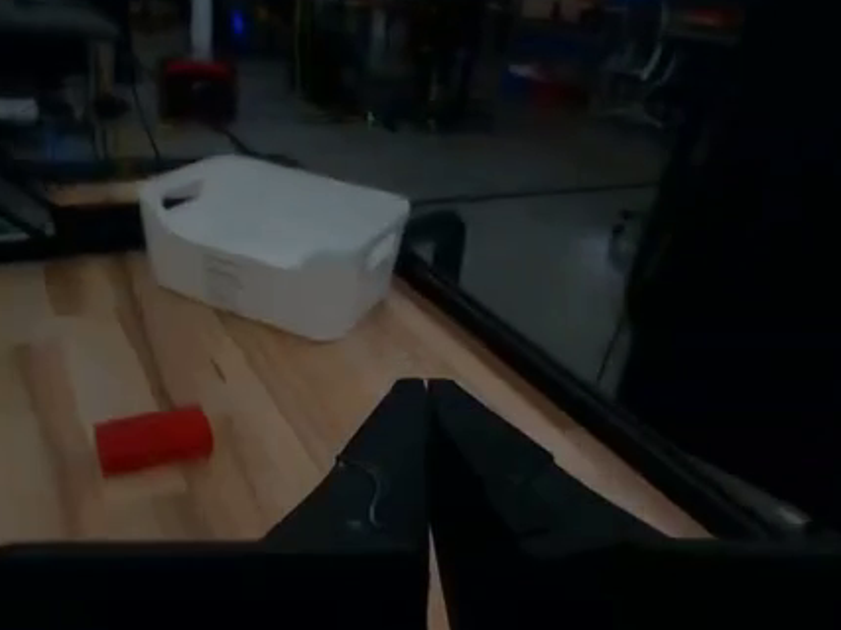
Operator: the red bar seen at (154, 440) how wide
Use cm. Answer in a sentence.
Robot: For the red bar seen at (154, 440), the width is 2.9cm.
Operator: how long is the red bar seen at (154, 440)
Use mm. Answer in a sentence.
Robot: The length of the red bar seen at (154, 440) is about 61mm.
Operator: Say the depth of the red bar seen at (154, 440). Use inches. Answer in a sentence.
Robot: Seen from the camera, the red bar seen at (154, 440) lies at a depth of 13.8in.
